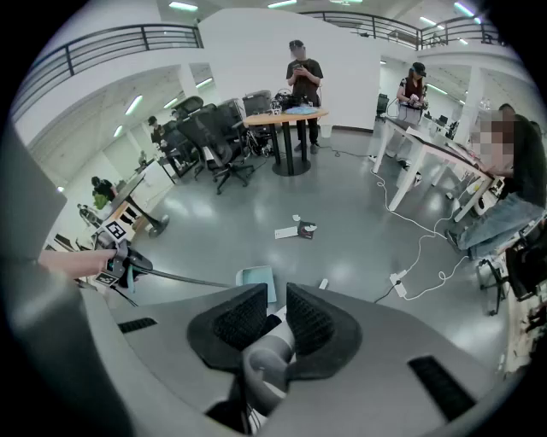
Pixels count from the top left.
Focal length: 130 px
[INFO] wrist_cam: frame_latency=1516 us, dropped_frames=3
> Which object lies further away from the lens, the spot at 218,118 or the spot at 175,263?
spot at 218,118
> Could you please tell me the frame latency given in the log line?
1516 us
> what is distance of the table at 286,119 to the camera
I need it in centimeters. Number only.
99.5
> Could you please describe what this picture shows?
A fisheye view past a dark gripper shows a bright open workspace with a grey floor, several people, tables, office chairs, white cables and a few items lying on the floor.
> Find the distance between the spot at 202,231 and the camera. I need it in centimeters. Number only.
132.4
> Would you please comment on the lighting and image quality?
The room is brightly lit, but the image is somewhat soft, with strong fisheye distortion and dark corners.
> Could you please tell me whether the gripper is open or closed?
It is slightly open.
